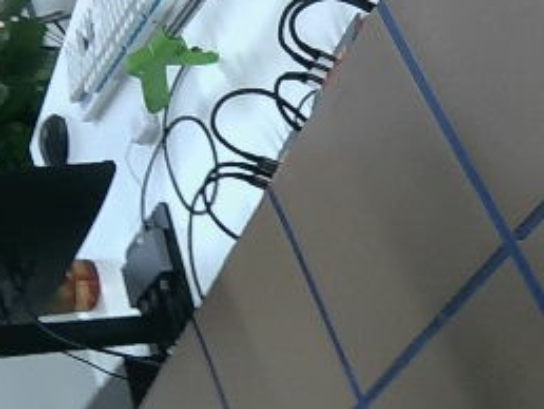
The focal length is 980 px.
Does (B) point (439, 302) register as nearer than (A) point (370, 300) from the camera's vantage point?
Yes

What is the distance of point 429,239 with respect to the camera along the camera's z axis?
74.4 cm

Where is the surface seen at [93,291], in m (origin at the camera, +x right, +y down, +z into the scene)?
(-0.283, 0.140, 1.590)

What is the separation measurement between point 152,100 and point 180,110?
0.283ft

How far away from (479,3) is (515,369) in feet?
0.846

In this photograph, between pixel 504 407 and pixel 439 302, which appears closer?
pixel 504 407

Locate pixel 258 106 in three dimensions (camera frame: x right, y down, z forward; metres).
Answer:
(-0.015, -0.109, 1.107)

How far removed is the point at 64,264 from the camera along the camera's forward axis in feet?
4.134

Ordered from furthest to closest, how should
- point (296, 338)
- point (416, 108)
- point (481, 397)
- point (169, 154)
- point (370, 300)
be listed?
point (169, 154) → point (296, 338) → point (370, 300) → point (416, 108) → point (481, 397)

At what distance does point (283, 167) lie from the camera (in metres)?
0.927

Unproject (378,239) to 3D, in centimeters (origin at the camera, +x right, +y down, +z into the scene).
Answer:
(8.8, 2.9, 80.2)

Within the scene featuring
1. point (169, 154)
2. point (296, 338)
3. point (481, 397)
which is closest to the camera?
point (481, 397)

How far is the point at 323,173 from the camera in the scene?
86.9cm

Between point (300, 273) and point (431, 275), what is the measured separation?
0.629 ft

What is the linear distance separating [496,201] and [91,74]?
3.074 ft

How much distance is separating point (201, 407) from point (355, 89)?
468mm

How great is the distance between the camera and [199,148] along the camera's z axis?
1246mm

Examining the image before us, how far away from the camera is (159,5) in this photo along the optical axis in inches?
50.78

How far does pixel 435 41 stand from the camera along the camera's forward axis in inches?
28.61

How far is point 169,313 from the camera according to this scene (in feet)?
4.221

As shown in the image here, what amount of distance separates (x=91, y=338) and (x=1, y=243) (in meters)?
0.176

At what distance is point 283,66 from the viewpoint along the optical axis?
3.455ft

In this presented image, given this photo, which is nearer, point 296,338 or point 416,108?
point 416,108
